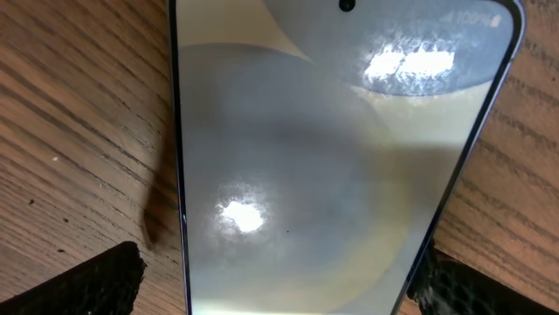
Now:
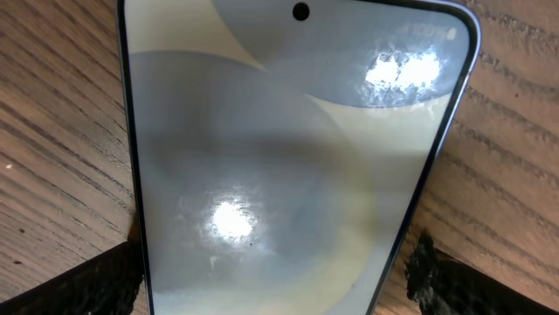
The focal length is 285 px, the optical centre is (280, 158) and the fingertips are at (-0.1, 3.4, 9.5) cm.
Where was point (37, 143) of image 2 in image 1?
[82, 136]
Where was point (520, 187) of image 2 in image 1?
[553, 172]
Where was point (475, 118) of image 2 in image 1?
[510, 103]
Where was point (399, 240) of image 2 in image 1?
[430, 226]
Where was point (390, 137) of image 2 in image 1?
[426, 125]
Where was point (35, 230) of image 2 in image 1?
[78, 220]
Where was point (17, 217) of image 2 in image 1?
[61, 207]
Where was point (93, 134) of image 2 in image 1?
[134, 126]
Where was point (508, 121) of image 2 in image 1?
[544, 105]
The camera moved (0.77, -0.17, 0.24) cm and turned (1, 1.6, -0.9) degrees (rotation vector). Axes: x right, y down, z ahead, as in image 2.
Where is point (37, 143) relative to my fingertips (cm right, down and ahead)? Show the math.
Match in image 1: (82, 136)
Lens distortion: small
With the camera's turn undone = (82, 136) rotated by (-1, -1.6, 0.9) degrees = (71, 137)
Parallax in x = 71 - 37 = 34 px
Pixels from centre = 71 - 280 = -209 px
Depth = (focal length * move right - pixels from centre * move ahead) / parallax = (285 * 0.77 - (-209) * 0.24) / 34 = (219.45 - (-50.16)) / 34 = 269.61 / 34 = 7.9 cm
Right of the camera = (x - centre x) * depth / focal length = (37 - 280) * 7.9 / 285 = -6.7 cm
Down from the camera = (y - centre y) * depth / focal length = (143 - 158) * 7.9 / 285 = -0.4 cm
From the fingertips = (right, down, depth) - fingertips = (-6.7, -0.4, 7.9) - (-0.1, 3.4, 9.5) = (-6.6, -3.8, -1.6) cm
Between the fingers? no
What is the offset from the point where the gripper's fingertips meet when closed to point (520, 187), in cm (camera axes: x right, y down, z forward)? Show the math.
Match in image 1: (553, 172)
Lens distortion: small
With the camera's turn undone = (553, 172) rotated by (-1, -1.6, 0.9) degrees = (538, 181)
Parallax in x = 538 - 520 = 18 px
Pixels from centre = 538 - 280 = 258 px
Depth = (focal length * move right - pixels from centre * move ahead) / parallax = (285 * 0.77 - 258 * 0.24) / 18 = (219.45 - 61.92) / 18 = 157.53 / 18 = 8.8 cm
Right of the camera ~ 7.6 cm
Down from the camera ~ 0.9 cm
From the fingertips = (right, down, depth) - fingertips = (7.6, 0.9, 8.8) - (-0.1, 3.4, 9.5) = (7.7, -2.5, -0.7) cm
Between the fingers? no
